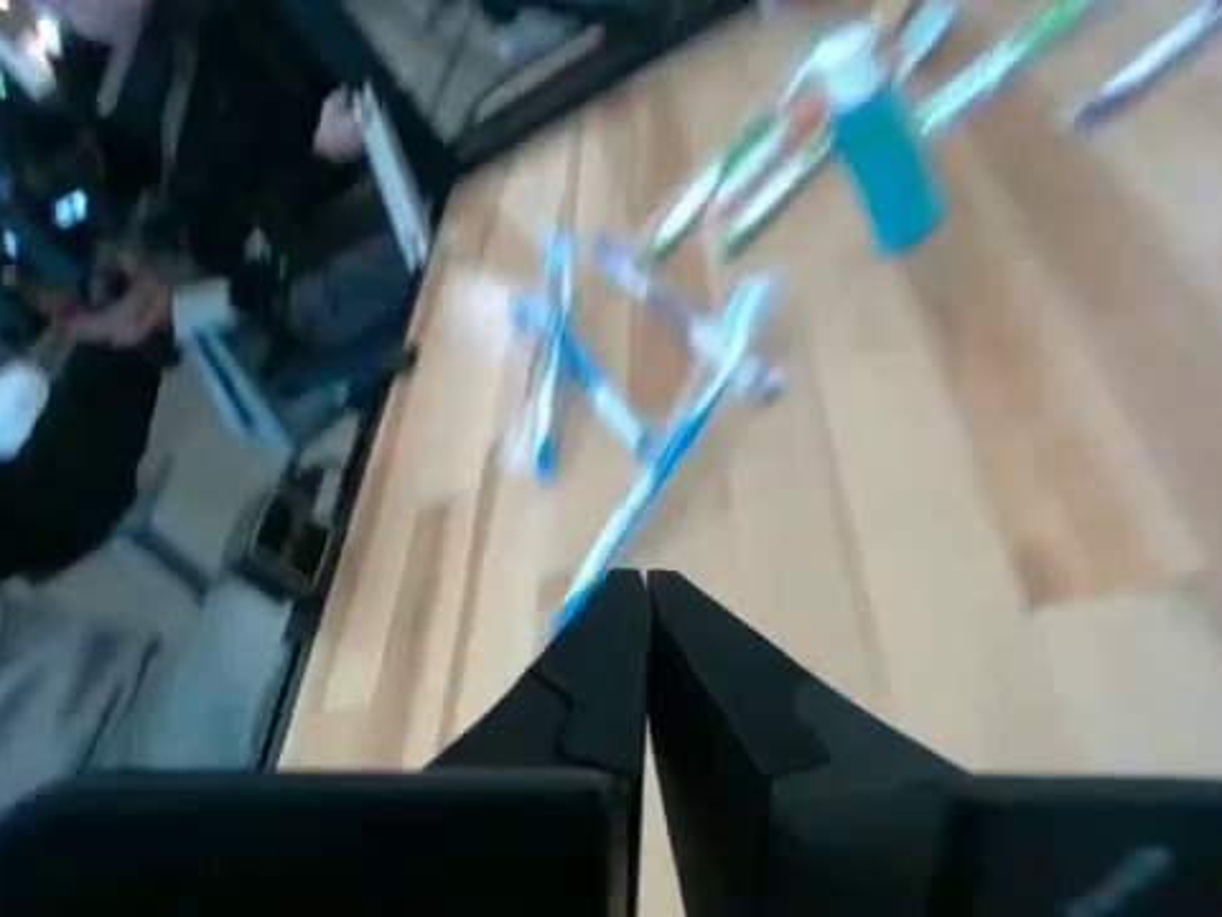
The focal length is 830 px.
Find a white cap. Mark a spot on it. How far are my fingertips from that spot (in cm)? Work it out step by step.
Where the fingertips would meet: at (645, 602), depth ≈ 10.9 cm
White cap: at (846, 64), depth ≈ 31.1 cm
Ahead = object depth − fingertip depth = 31.1 − 10.9 = 20.2 cm
Right of the fingertips ≈ 9.6 cm
Down from the fingertips ≈ -16.8 cm
Straight-line distance = √(ahead² + right² + down²) = √(20.2² + 9.6² + (-16.8)²) = 28.0 cm
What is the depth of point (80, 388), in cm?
96.2
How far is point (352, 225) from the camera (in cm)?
79.6
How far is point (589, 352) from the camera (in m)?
0.451
